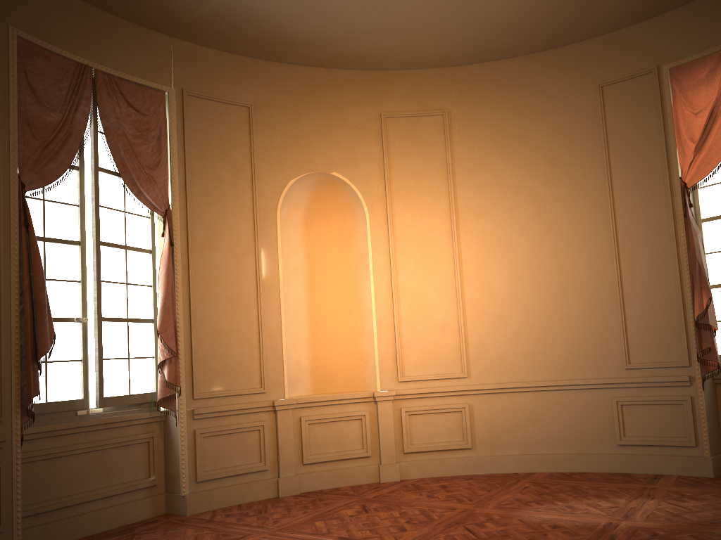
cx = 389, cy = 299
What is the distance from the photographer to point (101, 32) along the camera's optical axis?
17.0ft

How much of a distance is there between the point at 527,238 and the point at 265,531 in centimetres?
374

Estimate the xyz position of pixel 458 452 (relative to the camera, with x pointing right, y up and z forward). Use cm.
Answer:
(69, -155, 629)

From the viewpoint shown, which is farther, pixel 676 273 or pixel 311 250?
pixel 311 250

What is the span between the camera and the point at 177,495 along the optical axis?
17.5 ft

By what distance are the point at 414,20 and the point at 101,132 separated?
2896mm

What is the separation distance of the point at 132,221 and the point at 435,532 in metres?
3.60

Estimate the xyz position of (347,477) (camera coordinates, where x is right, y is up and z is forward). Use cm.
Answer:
(-41, -174, 608)

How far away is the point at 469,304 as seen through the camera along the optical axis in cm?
642

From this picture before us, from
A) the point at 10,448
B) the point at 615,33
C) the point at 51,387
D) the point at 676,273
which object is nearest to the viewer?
the point at 10,448

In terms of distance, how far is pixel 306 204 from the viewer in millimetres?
6655

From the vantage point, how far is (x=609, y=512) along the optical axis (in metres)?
4.52

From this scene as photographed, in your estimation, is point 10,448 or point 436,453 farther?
point 436,453

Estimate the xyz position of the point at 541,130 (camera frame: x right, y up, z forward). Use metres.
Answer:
(1.55, 1.73, 6.39)

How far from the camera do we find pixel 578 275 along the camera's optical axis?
20.2 feet

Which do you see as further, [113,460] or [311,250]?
[311,250]

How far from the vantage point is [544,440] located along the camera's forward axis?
618 centimetres

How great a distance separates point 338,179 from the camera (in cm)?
647

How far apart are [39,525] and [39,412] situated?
816 millimetres

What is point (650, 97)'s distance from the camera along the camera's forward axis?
5896 millimetres

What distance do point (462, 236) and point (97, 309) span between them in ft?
11.5

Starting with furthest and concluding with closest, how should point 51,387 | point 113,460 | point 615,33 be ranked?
point 615,33 > point 113,460 > point 51,387

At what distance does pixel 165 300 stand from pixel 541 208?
3711 millimetres
